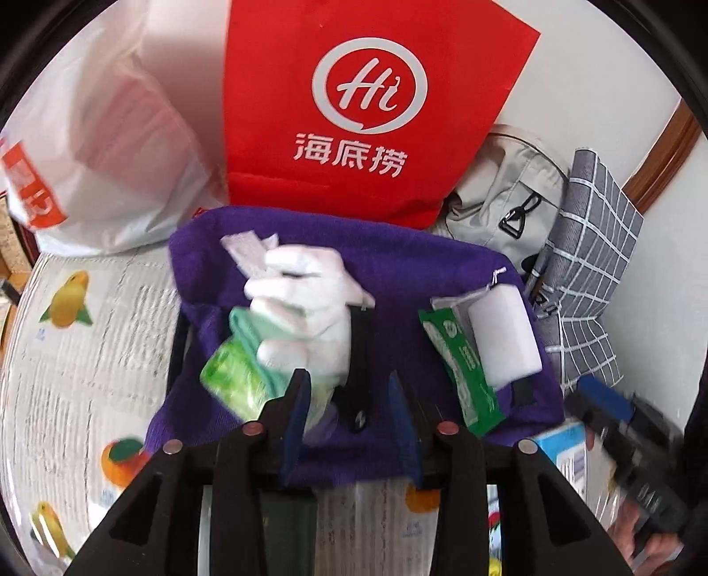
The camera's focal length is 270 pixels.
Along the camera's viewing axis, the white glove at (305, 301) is 0.19 meters out.
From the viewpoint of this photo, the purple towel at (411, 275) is 0.27 meters away.
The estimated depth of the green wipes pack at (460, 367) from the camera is 0.22 meters.
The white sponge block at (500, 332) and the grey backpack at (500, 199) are 0.16 meters apart.
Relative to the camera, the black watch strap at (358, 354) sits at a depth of 0.19 meters.
